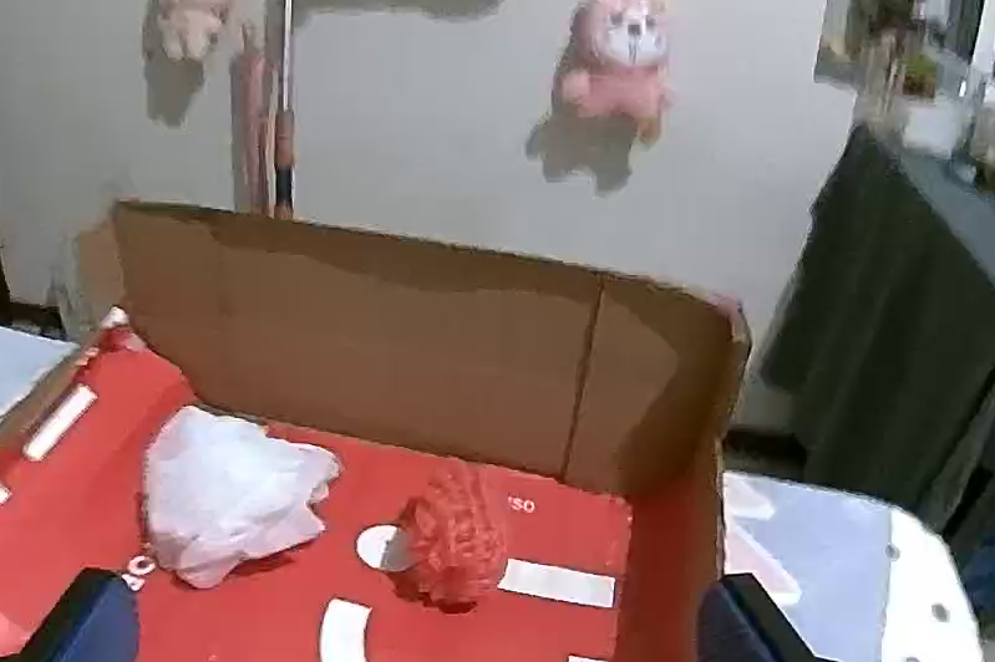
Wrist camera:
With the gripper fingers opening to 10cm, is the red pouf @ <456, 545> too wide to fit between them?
no
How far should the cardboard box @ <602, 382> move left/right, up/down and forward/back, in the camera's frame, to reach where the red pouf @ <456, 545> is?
left: 8.0cm, down: 7.5cm, back: 4.9cm
